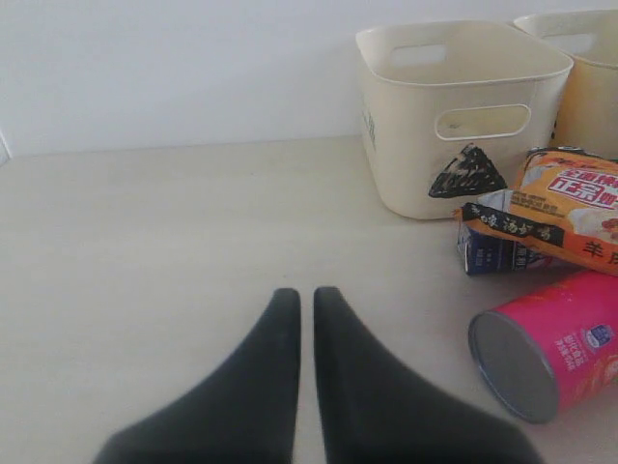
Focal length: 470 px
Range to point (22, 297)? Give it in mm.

Roughly 426 mm.

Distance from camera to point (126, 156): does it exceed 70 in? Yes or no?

No.

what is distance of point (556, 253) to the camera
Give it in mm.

Roughly 315 mm.

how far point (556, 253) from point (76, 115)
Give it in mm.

~621 mm

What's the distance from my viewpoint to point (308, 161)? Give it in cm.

Maybe 62.3 cm.

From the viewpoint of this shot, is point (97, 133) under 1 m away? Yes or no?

Yes.

